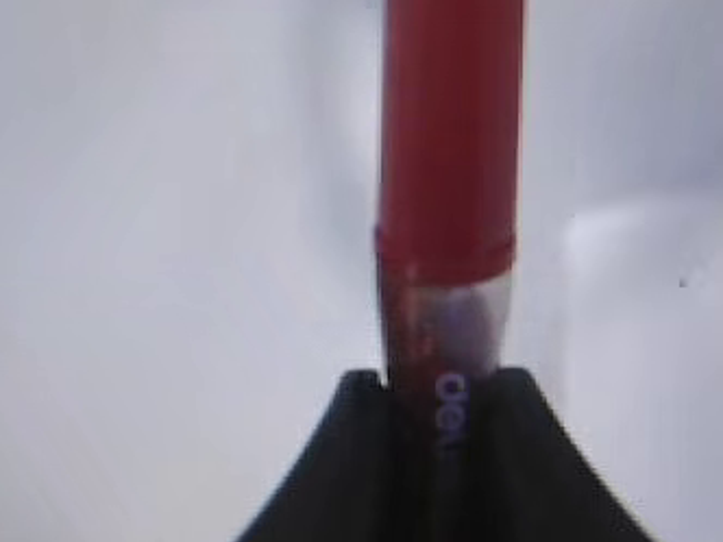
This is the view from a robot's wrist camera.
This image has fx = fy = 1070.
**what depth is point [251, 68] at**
Around 0.166 metres.

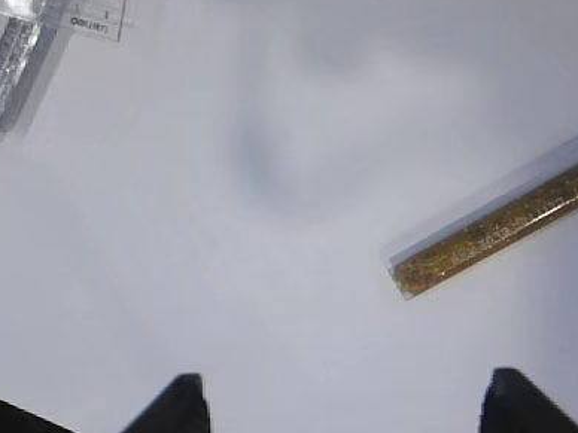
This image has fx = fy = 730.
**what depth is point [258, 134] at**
Around 0.273 metres.

